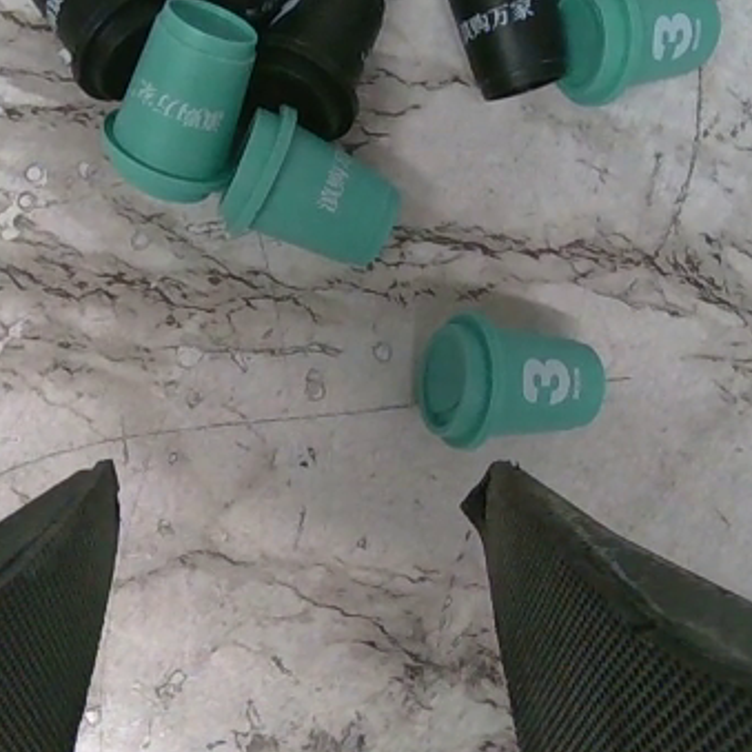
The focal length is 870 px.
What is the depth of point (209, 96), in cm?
21.1
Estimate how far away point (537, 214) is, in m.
0.261
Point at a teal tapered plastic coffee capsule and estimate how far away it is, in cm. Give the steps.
Location: (493, 380)
Edges: (417, 367), (595, 415)
Size in the image = sqrt((595 - 417)^2 + (415 - 367)^2) = 184 px
Real size ≈ 5.0 cm
Distance = focal length * real size / size in the image = 870 * 5.0 / 184 = 23.6 cm
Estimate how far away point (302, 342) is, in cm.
24.8
